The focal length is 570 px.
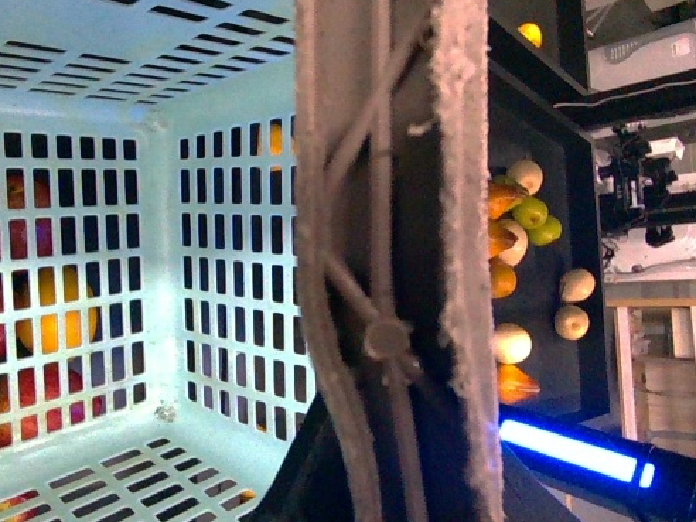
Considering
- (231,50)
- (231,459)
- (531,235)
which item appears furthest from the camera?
(531,235)

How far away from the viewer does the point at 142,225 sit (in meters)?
0.367

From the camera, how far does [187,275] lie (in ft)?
1.206

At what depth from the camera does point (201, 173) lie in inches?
13.66

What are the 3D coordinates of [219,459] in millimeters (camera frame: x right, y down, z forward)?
(-79, 121, 346)

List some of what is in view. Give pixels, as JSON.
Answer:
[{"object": "brown swing handle", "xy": [461, 176]}]

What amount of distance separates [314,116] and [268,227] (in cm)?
23.5

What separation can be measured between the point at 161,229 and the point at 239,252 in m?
0.071

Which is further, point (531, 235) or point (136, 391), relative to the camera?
point (531, 235)

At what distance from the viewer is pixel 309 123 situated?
3.36 inches

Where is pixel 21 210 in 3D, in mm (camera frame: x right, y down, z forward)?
(-185, -29, 310)

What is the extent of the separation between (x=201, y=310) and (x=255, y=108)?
137 millimetres

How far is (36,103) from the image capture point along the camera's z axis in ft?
0.993

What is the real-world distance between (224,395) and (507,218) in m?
0.781

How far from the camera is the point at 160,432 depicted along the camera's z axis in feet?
1.202

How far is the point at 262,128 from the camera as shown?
30.7cm

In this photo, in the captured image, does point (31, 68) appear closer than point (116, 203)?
Yes

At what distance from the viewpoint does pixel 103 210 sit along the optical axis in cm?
34.7
